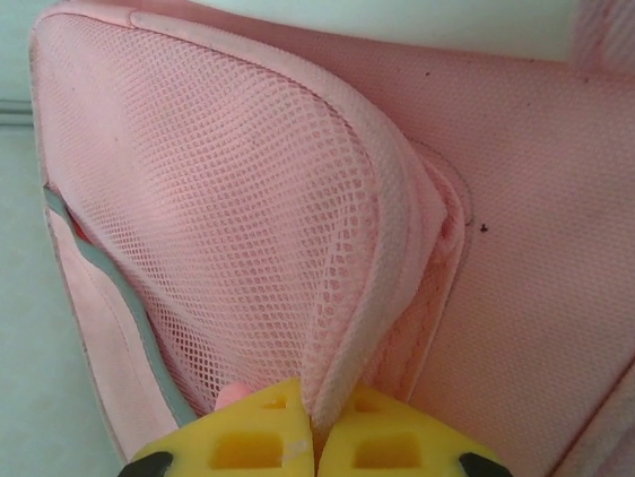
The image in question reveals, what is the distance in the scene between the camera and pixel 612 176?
74 mm

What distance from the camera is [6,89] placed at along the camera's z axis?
57.1 cm

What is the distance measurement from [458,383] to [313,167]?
5.5 cm

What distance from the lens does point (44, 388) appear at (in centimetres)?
59.4

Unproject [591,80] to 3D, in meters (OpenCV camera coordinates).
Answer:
(0.046, -0.026, 0.074)

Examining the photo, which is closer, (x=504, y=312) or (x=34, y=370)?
(x=504, y=312)

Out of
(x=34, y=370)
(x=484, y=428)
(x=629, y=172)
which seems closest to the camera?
(x=629, y=172)

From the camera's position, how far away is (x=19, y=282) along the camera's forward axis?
0.603 metres

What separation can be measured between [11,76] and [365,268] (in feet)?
2.089

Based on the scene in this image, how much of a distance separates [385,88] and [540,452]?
0.264 feet

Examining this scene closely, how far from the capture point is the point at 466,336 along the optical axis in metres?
0.093

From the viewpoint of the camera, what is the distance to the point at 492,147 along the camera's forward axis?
8.5 cm

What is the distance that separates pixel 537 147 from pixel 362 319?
0.044 m

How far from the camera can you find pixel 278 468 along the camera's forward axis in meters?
0.061

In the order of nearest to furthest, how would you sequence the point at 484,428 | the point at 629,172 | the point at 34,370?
the point at 629,172
the point at 484,428
the point at 34,370

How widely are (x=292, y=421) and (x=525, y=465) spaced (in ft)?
0.165

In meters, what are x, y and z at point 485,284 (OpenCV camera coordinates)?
(0.034, 0.009, 0.089)

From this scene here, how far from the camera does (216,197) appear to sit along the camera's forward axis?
0.104 metres

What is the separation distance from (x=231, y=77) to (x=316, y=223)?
0.041 m

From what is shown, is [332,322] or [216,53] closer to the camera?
[332,322]

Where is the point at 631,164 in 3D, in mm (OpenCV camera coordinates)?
(51, -12, 73)

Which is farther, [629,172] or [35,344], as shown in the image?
[35,344]

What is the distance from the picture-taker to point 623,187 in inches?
2.90
